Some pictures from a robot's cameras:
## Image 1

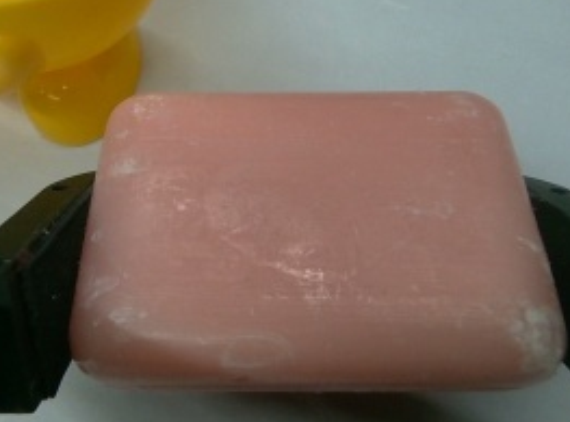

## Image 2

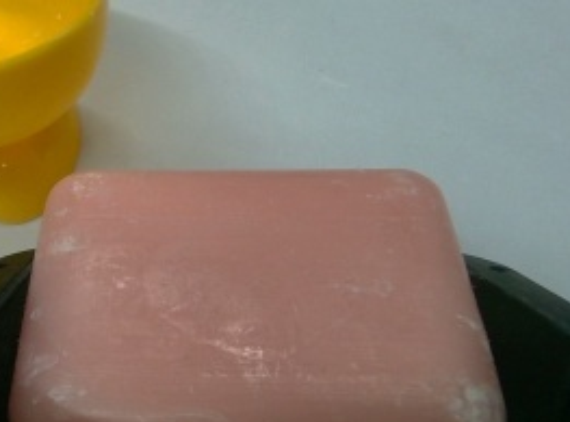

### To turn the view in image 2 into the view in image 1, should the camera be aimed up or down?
down

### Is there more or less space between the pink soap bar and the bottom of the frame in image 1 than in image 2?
more

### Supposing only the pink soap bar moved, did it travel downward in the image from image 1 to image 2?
yes

